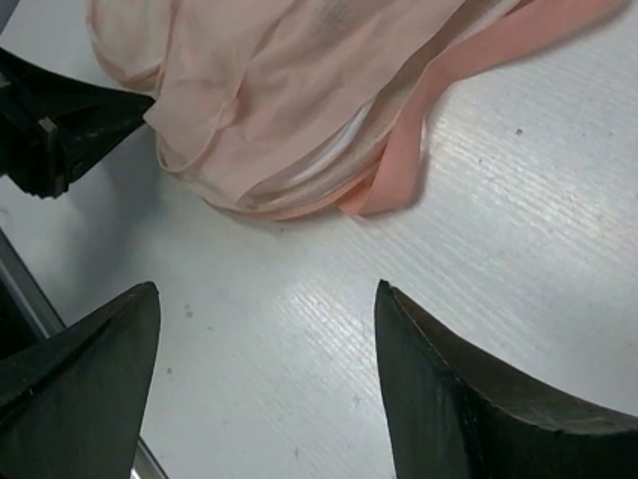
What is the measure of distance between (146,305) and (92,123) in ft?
0.904

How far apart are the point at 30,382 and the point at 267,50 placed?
275 millimetres

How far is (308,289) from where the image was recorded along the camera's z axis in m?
0.337

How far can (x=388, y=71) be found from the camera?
31.4 centimetres

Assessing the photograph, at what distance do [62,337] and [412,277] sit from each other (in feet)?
0.737

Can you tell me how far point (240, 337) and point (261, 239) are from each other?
60 millimetres

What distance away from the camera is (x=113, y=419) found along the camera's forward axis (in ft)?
0.356

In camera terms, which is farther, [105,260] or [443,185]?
[105,260]

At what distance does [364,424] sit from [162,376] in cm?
14.4

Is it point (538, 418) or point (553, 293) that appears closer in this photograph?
point (538, 418)

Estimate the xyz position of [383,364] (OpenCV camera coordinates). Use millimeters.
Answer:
(14, 28, 136)

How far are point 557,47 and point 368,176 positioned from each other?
0.371 feet

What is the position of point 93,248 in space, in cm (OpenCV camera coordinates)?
(-17.0, 0.7, 43.6)

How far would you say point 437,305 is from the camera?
0.299m

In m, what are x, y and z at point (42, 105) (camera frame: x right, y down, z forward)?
(-0.167, -0.081, 0.345)

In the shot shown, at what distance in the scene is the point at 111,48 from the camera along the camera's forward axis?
46.2 centimetres

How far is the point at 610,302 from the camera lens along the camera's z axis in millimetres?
262

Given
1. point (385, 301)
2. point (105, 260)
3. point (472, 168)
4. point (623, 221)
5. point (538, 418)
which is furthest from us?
point (105, 260)

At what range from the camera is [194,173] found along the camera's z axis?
0.358 meters

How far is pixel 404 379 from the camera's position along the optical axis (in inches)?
4.37

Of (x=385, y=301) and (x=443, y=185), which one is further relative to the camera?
(x=443, y=185)

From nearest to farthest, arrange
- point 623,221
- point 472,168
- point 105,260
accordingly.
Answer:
point 623,221, point 472,168, point 105,260

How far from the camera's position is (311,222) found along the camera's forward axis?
0.344 meters
